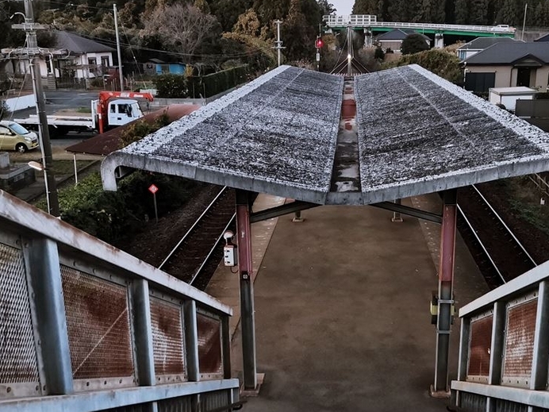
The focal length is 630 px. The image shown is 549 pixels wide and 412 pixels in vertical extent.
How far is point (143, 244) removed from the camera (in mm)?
14455

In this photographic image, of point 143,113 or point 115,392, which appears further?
point 143,113

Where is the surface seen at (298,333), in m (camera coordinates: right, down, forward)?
(0.40, 2.06, 10.06)

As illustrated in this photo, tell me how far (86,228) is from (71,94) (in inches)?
1253

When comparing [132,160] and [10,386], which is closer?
[10,386]

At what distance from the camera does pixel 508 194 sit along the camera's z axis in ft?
61.5

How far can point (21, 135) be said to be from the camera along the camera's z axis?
79.2ft

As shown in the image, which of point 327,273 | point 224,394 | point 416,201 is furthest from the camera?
point 416,201

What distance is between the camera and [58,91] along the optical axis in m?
44.2

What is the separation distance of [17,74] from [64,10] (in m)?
23.3

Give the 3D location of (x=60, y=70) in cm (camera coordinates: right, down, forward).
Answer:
(-1510, -955, 4697)

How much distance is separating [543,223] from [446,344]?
8.78 meters

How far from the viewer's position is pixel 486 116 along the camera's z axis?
9.25 m

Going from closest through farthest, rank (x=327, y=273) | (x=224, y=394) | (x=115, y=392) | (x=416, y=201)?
(x=115, y=392) → (x=224, y=394) → (x=327, y=273) → (x=416, y=201)

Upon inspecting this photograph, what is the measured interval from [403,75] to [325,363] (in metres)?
12.3

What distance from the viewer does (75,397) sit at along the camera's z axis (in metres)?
2.54

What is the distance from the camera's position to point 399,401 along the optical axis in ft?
26.1

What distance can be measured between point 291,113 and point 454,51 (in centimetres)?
3779

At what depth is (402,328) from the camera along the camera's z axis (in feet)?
32.7

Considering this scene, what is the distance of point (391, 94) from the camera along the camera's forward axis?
14.9 m

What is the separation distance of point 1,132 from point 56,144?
116 inches

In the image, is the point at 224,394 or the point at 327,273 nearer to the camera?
the point at 224,394

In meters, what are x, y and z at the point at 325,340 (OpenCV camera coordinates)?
(0.81, 2.13, 9.73)
